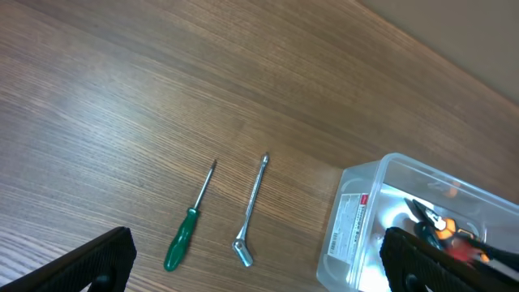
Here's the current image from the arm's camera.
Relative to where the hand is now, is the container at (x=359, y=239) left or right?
right

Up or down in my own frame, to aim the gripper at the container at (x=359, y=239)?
down

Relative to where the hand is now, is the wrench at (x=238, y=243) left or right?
left

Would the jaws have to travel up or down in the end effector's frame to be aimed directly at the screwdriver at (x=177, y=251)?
down

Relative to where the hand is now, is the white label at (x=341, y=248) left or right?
right

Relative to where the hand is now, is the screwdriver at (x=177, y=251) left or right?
left

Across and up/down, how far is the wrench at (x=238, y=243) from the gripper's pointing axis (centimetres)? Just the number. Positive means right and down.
-2.6, 17.9

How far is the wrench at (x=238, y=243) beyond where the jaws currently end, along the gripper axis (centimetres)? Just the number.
16.9

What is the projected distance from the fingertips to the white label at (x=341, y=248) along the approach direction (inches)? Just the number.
6.0

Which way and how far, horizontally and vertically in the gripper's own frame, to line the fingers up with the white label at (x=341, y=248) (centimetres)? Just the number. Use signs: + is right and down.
9.6, 17.0

